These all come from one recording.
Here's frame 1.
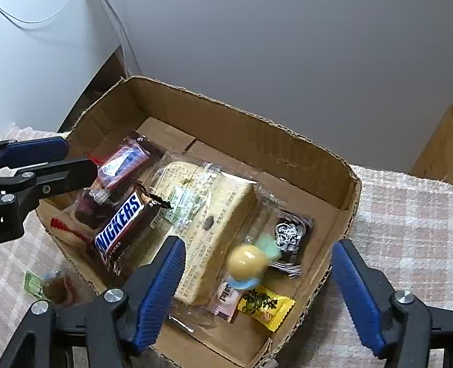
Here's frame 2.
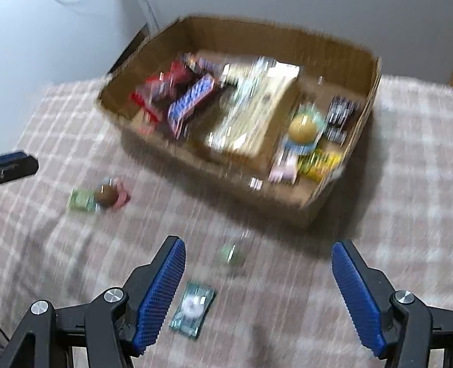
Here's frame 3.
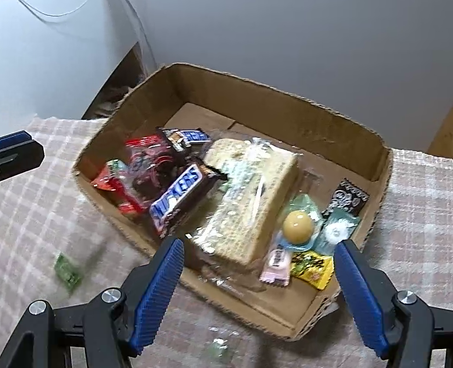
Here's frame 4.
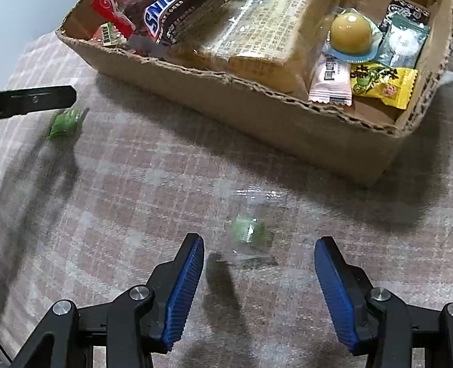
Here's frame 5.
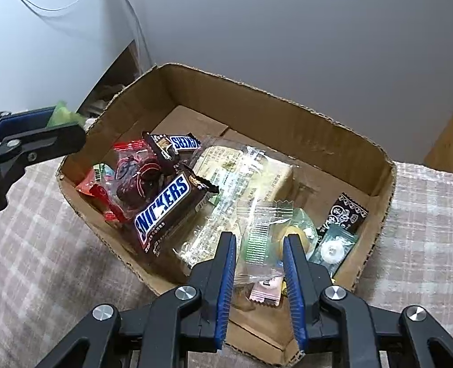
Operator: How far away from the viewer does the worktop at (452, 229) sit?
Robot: 18.9 centimetres
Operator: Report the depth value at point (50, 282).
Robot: 24.0 centimetres
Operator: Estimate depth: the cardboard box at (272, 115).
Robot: 23.2 centimetres
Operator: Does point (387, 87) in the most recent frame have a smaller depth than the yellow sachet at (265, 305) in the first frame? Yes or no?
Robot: no
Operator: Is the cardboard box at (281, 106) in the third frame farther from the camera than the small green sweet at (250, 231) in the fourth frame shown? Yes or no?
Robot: yes
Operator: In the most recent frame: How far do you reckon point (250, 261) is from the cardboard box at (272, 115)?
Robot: 14.4 centimetres
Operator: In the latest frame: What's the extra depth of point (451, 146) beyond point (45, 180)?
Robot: 25.6 centimetres
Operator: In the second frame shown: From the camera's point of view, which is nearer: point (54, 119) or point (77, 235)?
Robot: point (77, 235)
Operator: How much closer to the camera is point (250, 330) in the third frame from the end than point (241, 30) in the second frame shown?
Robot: 7.6 centimetres
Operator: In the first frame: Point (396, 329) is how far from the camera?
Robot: 6.0 centimetres
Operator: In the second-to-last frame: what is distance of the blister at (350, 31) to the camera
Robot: 12.0 centimetres
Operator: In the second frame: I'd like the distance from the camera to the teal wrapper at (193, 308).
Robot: 20.1 centimetres
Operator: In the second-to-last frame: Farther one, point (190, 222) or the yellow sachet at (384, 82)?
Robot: point (190, 222)
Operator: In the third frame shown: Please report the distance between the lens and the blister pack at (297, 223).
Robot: 20.9 centimetres
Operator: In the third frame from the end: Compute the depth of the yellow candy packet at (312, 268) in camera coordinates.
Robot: 19.9 centimetres
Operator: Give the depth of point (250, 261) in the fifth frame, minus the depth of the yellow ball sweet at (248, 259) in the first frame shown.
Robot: -5.7 centimetres
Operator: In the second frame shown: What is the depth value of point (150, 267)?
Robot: 9.7 centimetres
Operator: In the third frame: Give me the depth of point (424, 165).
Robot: 22.9 centimetres
